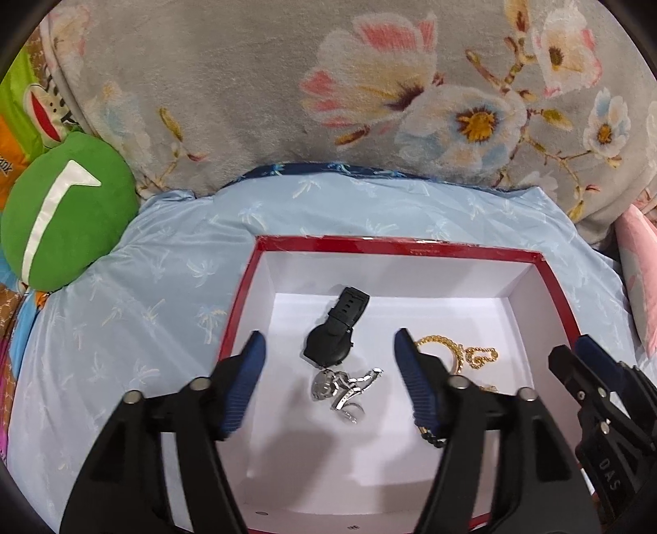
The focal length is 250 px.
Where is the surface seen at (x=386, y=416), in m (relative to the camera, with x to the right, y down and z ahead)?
(0.054, 0.140, 0.202)

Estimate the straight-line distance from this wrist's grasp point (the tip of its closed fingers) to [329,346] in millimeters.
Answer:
109

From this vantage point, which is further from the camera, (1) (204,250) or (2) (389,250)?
(1) (204,250)

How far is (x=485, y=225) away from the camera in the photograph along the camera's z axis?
331mm

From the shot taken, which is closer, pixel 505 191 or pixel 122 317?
pixel 122 317

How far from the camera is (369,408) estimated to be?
0.21 metres

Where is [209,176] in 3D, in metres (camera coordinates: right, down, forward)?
(-0.213, -0.163, 0.398)

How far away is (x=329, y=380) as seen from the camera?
22.0cm

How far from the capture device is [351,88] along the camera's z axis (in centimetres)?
26.9

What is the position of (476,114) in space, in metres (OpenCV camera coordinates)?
(0.216, -0.221, 0.273)

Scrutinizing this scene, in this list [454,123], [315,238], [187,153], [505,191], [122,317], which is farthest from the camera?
[505,191]

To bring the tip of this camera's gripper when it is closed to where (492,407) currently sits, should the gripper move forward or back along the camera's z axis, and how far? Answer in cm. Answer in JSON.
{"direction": "back", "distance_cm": 7.3}

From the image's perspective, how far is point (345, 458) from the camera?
0.18 metres

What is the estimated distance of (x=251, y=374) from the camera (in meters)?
0.09

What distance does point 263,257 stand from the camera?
238 millimetres

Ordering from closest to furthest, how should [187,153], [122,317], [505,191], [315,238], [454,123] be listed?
1. [315,238]
2. [122,317]
3. [454,123]
4. [187,153]
5. [505,191]

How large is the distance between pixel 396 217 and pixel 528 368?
0.27 metres

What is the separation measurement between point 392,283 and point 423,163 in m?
0.23

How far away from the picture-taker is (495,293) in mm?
278

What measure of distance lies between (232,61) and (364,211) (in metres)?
0.28

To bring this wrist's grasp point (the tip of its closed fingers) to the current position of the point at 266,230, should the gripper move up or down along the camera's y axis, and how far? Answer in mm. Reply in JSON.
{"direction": "up", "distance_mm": 84}

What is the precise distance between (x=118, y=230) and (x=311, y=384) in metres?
0.46

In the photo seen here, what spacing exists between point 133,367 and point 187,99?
0.37 metres

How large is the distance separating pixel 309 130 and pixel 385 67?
0.15 meters

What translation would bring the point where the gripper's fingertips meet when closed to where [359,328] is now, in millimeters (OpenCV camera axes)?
(34, 32, 135)

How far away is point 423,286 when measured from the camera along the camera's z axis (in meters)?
0.27

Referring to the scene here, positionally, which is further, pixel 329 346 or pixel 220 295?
pixel 220 295
